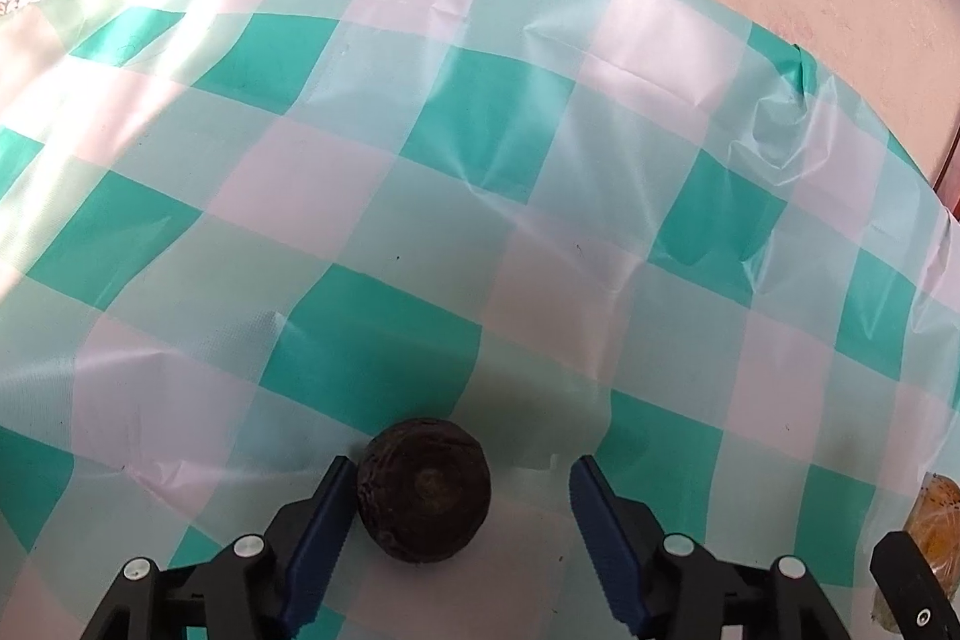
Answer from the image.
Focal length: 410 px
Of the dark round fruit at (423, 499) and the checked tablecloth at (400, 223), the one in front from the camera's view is the dark round fruit.
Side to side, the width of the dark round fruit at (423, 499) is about three centimetres.
